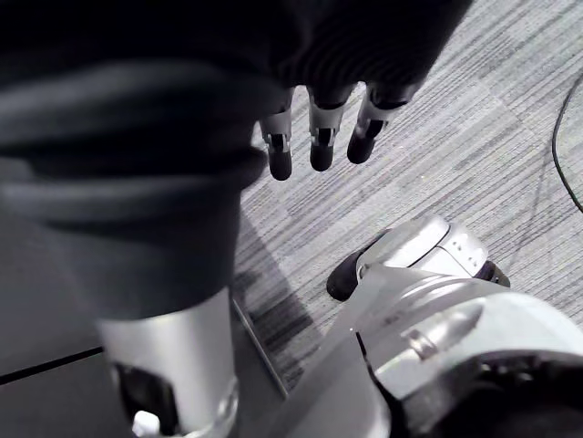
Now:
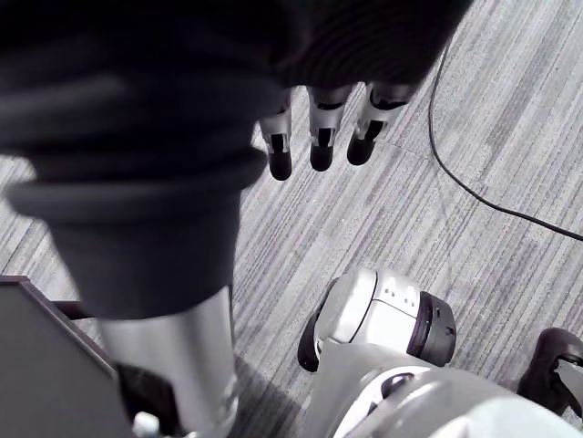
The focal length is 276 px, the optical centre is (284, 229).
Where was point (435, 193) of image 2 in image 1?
[536, 184]
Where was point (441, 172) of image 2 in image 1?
[552, 164]
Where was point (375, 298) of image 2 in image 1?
[440, 246]
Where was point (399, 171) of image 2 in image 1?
[508, 146]
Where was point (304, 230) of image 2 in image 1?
[379, 173]
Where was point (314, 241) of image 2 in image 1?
[384, 187]
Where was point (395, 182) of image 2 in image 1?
[498, 156]
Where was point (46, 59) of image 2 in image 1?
on the gripper
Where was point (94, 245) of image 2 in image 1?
on the gripper
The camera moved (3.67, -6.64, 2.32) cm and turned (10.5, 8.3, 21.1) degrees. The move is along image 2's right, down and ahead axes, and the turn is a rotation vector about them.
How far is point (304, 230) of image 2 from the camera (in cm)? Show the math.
Same point in image 1: (379, 173)
Lens distortion: small
Without the rotation = (379, 173) rotated by (-10.5, -8.3, -21.1) degrees = (319, 203)
Shift in y = 203 − 230 = -27 px
Pixels from centre = 203 − 229 = -26 px
Depth = (focal length × move down − pixels from centre × move ahead) / shift = (276 × (-6.64) − (-26) × 2.32) / (-27) = (-1832.64 − (-60.32)) / (-27) = -1772.32 / (-27) = 65.6 cm
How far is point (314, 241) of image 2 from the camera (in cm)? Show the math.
Same point in image 1: (384, 187)
Lens distortion: small
Without the rotation = (384, 187) rotated by (-10.5, -8.3, -21.1) degrees = (329, 213)
Shift in y = 213 − 241 = -28 px
Pixels from centre = 213 − 229 = -16 px
Depth = (focal length × move down − pixels from centre × move ahead) / shift = (276 × (-6.64) − (-16) × 2.32) / (-28) = (-1832.64 − (-37.12)) / (-28) = -1795.52 / (-28) = 64.1 cm
